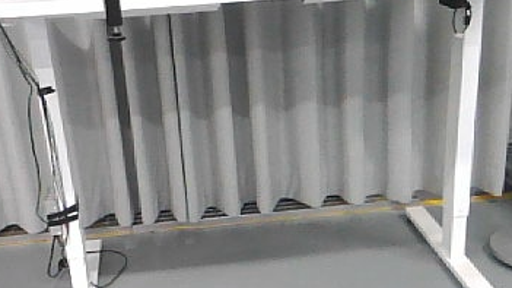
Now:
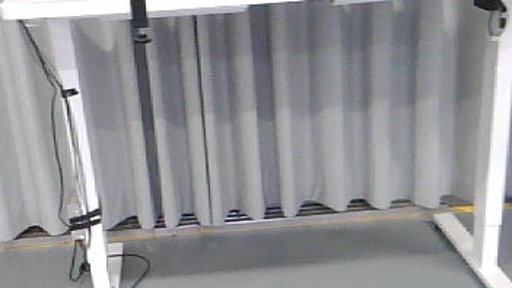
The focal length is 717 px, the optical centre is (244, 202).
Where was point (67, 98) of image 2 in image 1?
[43, 96]
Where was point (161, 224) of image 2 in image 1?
[138, 221]
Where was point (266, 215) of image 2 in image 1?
[242, 211]
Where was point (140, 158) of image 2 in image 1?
[117, 155]
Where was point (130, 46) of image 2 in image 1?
[106, 44]
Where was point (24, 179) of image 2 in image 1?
[1, 177]
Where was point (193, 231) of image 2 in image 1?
[170, 228]
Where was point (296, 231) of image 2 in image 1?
[272, 226]
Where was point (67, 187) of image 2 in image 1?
[45, 185]
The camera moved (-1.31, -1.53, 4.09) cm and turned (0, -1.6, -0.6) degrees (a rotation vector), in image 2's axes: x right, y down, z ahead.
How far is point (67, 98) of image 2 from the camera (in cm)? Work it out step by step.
Match in image 1: (43, 96)
Lens distortion: small
With the camera's turn undone = (43, 96) rotated by (0, 1.6, 0.6) degrees = (66, 95)
Parallax in y = 95 - 98 = -3 px, too small to triangulate
Estimated depth ≈ 165.0 cm
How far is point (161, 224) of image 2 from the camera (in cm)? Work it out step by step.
Match in image 1: (138, 221)
Lens distortion: small
With the camera's turn undone = (138, 221) rotated by (0, 1.6, 0.6) degrees = (158, 220)
Parallax in y = 220 - 224 = -4 px, too small to triangulate
Estimated depth ≈ 230.2 cm
